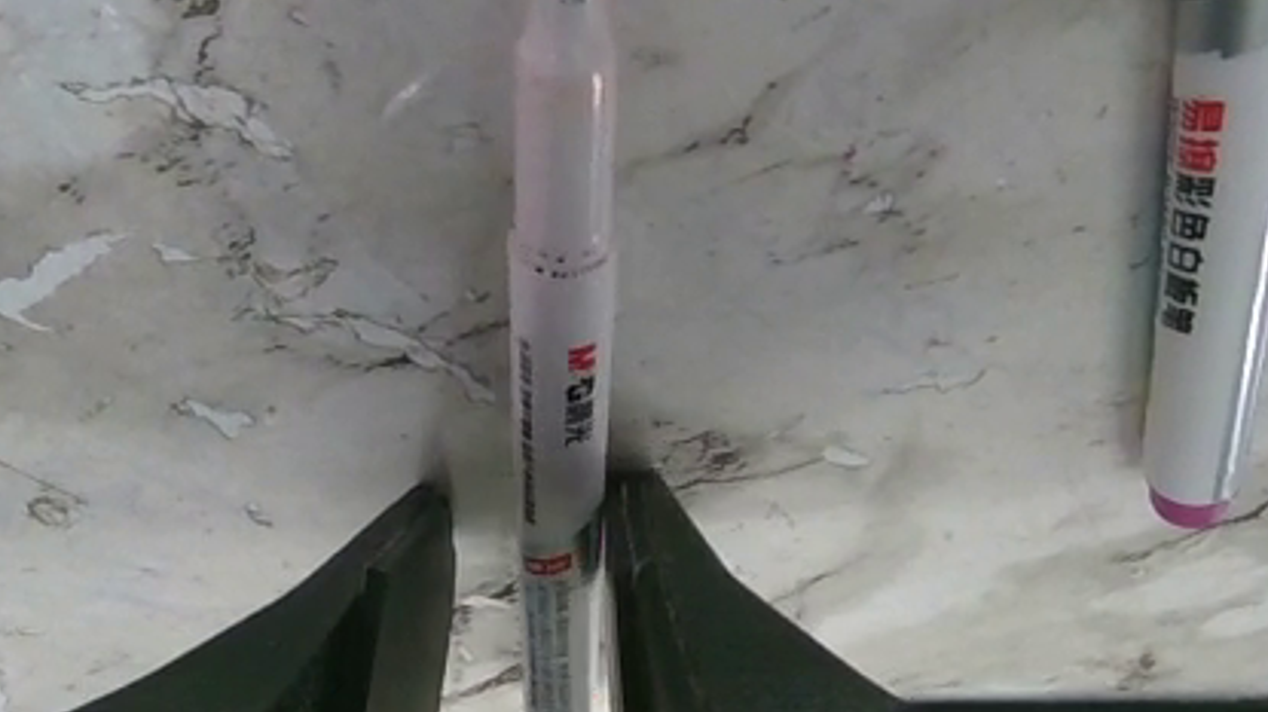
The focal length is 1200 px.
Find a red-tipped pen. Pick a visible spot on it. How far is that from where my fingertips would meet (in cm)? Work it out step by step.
Where the fingertips would meet: at (521, 498), depth ≈ 14.9 cm
Red-tipped pen: at (560, 307), depth ≈ 11.4 cm
Forward = object depth - fingertip depth = 11.4 - 14.9 = -3.5 cm
Right of the fingertips ≈ 0.5 cm
Down from the fingertips ≈ -2.2 cm
Total distance = √(forward² + right² + down²) = √((-3.5)² + 0.5² + (-2.2)²) = 4.2 cm
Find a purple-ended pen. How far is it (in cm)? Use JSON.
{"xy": [1242, 120], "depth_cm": 9.6}
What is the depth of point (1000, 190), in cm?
11.3
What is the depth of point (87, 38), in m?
0.10
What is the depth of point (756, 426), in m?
0.14
